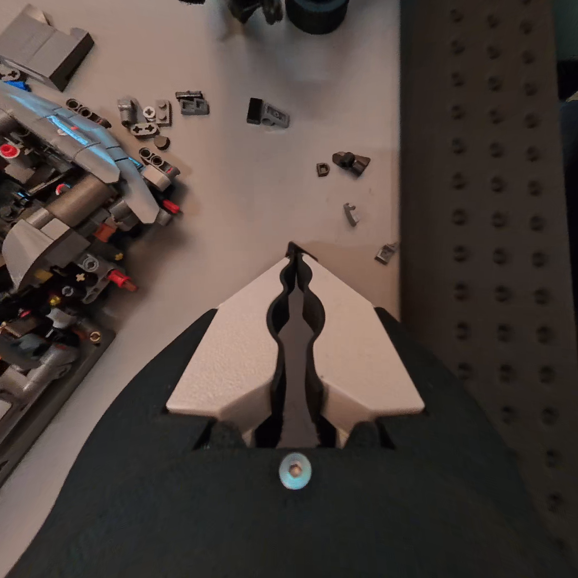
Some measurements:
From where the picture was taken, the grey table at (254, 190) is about 16.9 centimetres away.
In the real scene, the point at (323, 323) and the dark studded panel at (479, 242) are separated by 12.1 centimetres, point to point.
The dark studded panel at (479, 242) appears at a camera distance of 14.9 centimetres.
